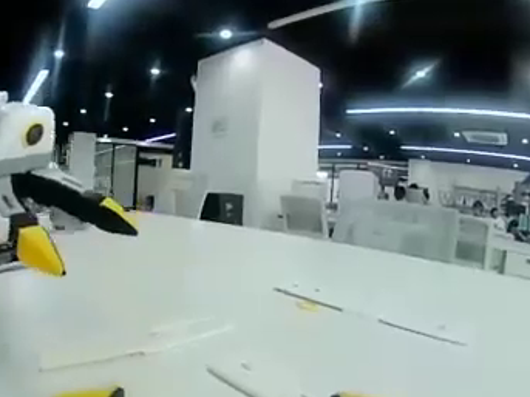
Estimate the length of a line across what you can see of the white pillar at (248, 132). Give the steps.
Actual span: about 139.3 cm
Edge pixels: (193, 130), (317, 135)
Span in pixels = sqrt((317 - 193)^2 + (135 - 130)^2) = 124 px
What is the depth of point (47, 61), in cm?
315.7
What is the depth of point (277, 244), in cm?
78.6
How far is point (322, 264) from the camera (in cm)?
59.2
